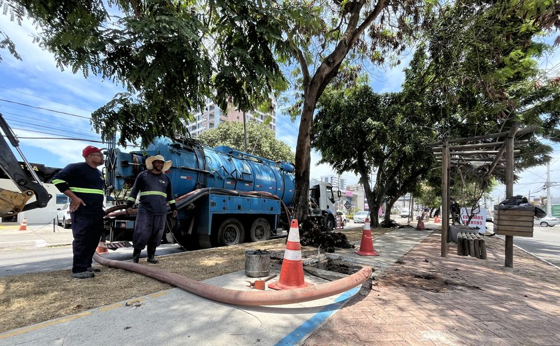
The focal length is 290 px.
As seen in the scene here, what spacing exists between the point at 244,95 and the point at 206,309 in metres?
3.50

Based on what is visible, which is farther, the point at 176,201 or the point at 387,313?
the point at 176,201

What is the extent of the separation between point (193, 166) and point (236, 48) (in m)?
4.43

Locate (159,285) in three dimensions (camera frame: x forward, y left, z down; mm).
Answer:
(3826, 1608, 1501)

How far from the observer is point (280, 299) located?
124 inches

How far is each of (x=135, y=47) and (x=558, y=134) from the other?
17033 millimetres

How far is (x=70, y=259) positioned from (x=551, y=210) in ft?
226

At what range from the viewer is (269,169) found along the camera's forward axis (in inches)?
430

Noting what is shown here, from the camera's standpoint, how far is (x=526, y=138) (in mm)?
13703

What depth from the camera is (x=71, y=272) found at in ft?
14.5

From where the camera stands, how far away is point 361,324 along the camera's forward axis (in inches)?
119

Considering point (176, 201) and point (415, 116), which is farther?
point (415, 116)

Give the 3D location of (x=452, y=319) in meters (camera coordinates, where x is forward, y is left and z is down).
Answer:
(3.20, -1.92, 1.64)

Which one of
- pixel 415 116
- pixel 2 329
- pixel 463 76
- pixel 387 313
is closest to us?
pixel 2 329

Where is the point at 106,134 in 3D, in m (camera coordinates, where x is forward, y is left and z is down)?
(4.82, 2.91, -0.65)

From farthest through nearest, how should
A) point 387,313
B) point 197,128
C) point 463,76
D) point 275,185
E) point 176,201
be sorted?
1. point 197,128
2. point 275,185
3. point 463,76
4. point 176,201
5. point 387,313

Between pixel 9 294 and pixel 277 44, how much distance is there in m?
4.71

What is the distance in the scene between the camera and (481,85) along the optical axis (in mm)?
7973

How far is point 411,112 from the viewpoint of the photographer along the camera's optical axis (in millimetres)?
14320

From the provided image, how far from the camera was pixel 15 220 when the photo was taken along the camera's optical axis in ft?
72.3

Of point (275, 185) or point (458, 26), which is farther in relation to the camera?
point (275, 185)

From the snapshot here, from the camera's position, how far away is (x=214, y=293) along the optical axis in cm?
327

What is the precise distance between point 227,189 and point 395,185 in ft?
51.1
